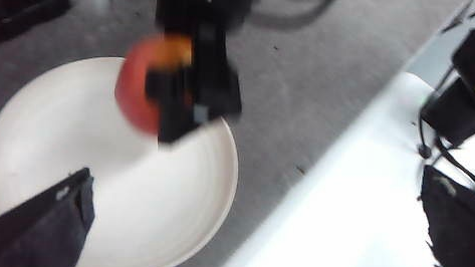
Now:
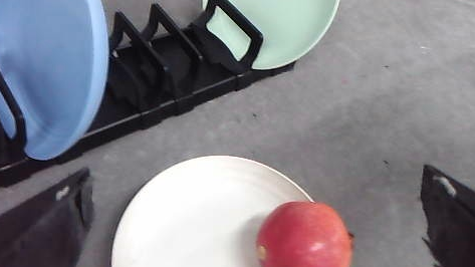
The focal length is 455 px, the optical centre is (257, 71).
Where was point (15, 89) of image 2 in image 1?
out of view
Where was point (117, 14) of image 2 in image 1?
out of view
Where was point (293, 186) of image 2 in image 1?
hidden
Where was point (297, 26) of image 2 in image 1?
out of view
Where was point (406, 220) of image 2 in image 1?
[296, 99]
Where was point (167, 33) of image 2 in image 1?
out of view
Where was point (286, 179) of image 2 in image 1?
hidden
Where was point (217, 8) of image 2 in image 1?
out of view
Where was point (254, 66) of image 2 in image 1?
out of view
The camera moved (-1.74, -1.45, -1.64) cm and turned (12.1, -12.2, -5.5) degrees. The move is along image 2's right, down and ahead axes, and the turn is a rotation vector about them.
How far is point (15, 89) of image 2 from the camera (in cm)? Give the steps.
Match in image 1: out of view, so can't triangulate
Depth ≈ 46.4 cm
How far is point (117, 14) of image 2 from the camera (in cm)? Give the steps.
Match in image 1: out of view, so can't triangulate
Depth ≈ 51.3 cm
